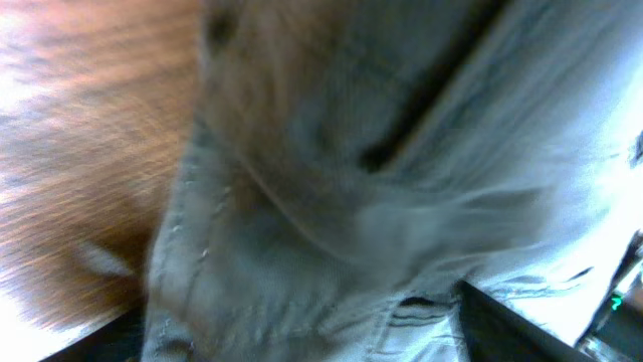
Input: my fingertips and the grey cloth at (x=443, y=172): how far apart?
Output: 0.06 m
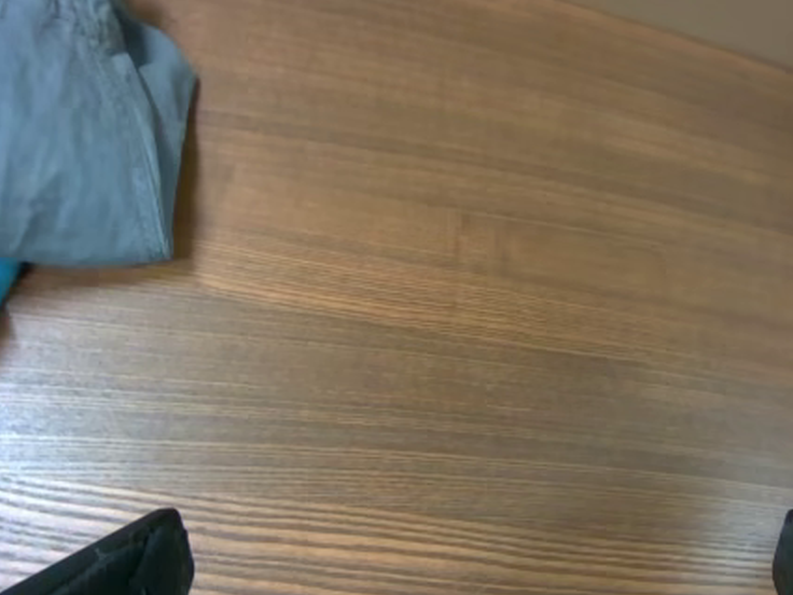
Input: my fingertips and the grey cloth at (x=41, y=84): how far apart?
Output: 0.37 m
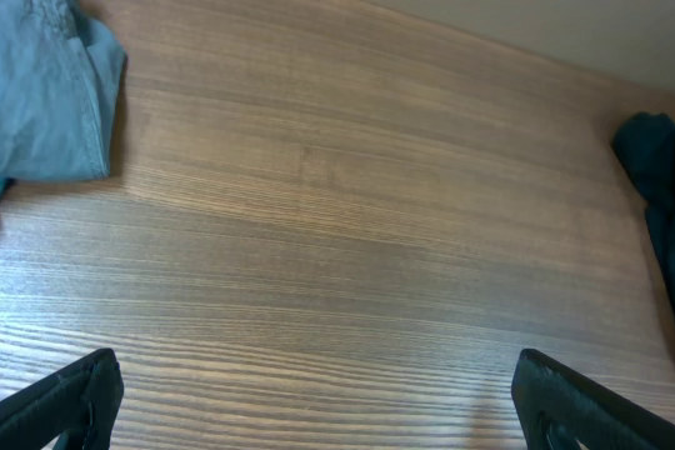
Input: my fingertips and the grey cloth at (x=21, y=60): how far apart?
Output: 0.36 m
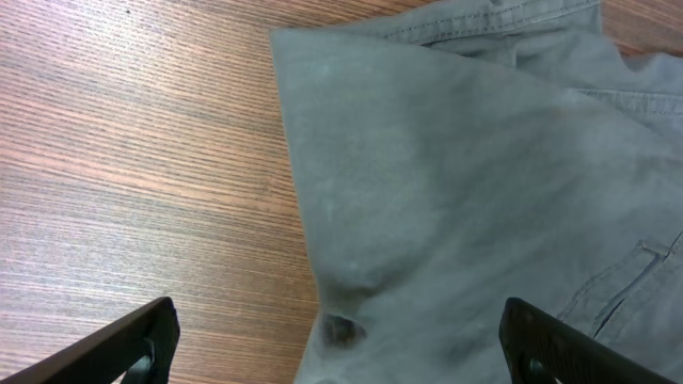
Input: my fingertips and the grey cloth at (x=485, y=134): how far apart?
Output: 0.15 m
